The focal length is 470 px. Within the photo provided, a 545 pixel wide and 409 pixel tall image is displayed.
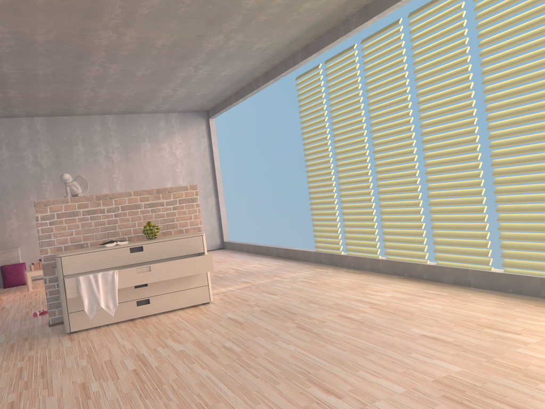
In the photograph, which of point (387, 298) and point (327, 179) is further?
point (327, 179)

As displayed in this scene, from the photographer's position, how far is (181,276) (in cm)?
376

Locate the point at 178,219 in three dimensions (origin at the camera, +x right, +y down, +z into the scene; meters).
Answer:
(-0.89, 0.14, 4.44)

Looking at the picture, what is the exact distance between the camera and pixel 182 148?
27.0 ft

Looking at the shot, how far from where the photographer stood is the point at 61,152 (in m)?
7.36

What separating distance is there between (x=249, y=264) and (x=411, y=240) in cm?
253

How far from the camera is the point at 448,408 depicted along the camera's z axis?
178cm

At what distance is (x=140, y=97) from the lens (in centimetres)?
673

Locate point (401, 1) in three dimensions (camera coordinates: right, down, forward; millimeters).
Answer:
(1068, -1676, 3906)

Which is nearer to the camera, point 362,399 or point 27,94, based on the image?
point 362,399

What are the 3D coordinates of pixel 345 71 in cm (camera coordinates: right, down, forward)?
(73, -133, 472)

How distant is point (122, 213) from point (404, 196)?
251 cm

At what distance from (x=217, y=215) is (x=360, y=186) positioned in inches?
165

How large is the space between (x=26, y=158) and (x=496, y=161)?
6.56 metres

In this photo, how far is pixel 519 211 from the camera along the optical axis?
317 centimetres

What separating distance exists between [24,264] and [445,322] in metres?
6.19

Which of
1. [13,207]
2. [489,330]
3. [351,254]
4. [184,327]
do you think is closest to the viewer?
[489,330]

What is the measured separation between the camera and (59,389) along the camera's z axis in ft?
8.10

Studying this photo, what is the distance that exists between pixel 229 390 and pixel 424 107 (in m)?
2.74

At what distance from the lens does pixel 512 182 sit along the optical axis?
10.5 feet

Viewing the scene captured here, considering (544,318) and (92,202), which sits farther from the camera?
(92,202)

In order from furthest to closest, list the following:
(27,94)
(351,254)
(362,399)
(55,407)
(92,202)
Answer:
(27,94) → (351,254) → (92,202) → (55,407) → (362,399)

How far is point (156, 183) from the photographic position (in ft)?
26.2
